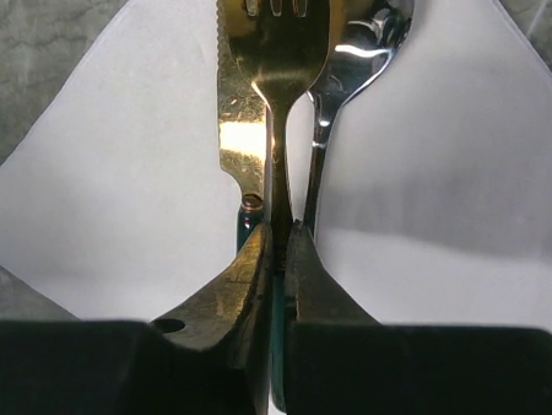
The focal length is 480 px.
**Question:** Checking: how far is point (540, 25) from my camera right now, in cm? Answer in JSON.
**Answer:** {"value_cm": 11.3}

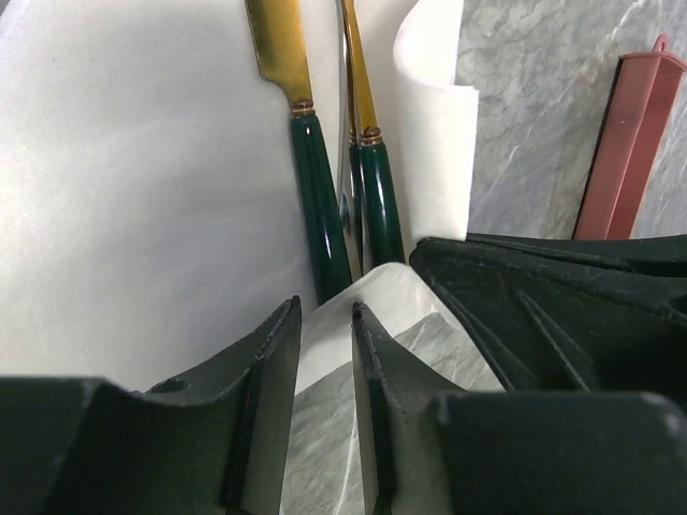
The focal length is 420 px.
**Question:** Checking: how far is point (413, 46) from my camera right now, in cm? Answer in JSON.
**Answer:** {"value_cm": 12.7}

